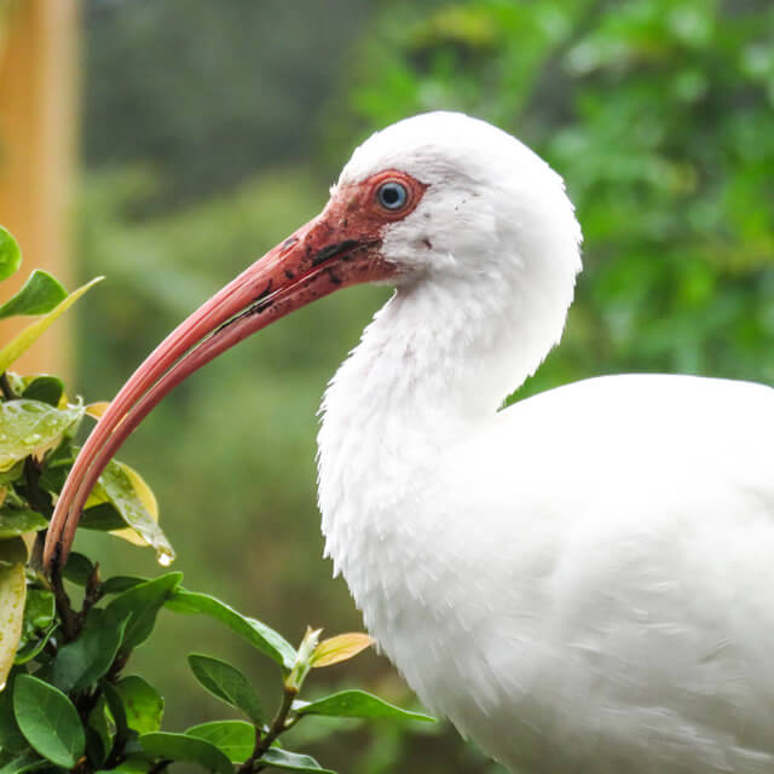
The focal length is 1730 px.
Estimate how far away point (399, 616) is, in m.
0.59
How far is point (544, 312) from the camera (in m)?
0.62
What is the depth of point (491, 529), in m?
0.57
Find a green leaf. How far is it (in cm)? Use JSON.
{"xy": [357, 706], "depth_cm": 52.9}
